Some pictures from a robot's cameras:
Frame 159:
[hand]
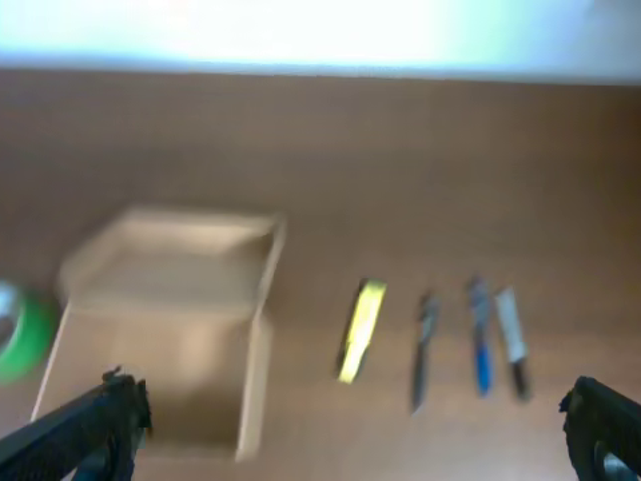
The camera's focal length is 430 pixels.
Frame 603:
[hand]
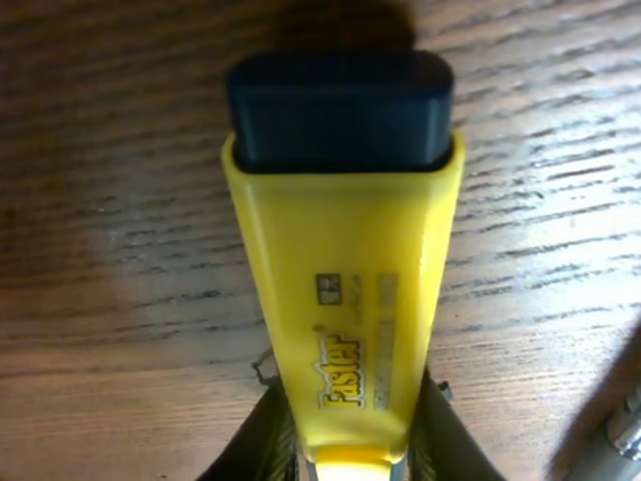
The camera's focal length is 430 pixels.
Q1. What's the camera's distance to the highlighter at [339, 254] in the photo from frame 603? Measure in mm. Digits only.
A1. 53

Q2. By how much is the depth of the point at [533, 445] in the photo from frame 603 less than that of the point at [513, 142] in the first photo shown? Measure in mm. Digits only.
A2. 526

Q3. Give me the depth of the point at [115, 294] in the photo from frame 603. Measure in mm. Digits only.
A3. 81

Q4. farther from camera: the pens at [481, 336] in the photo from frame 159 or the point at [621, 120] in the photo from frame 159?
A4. point at [621, 120] in the photo from frame 159

